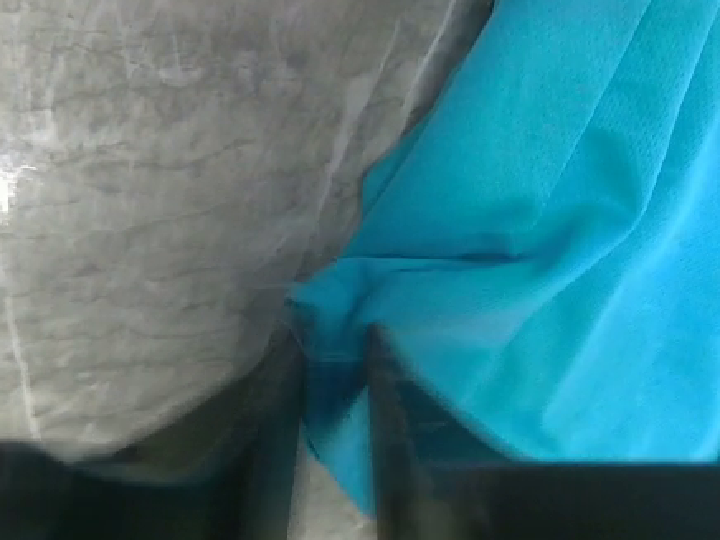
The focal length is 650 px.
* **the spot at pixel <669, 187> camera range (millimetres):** 168
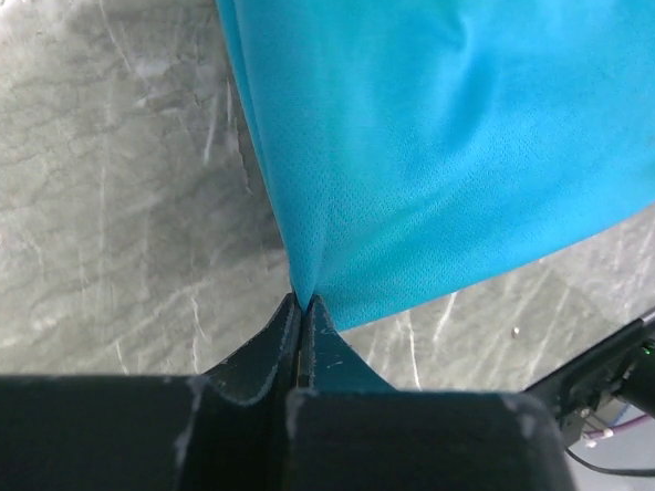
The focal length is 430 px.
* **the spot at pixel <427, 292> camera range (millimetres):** 174
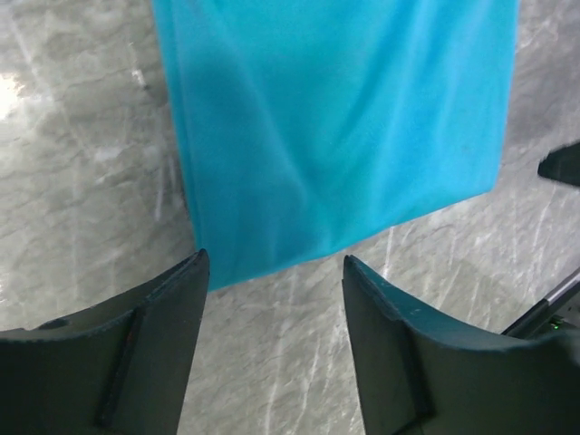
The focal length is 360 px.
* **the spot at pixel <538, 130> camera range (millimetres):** 319
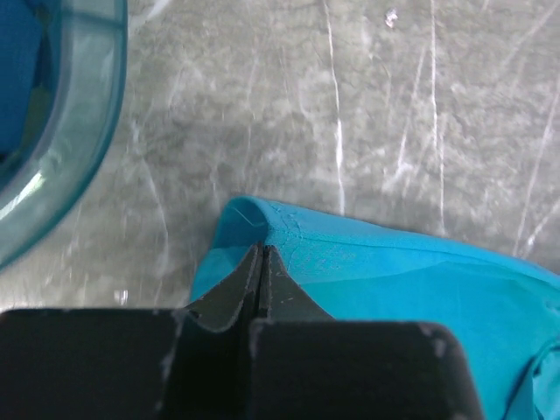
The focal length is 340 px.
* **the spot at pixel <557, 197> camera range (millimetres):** 389
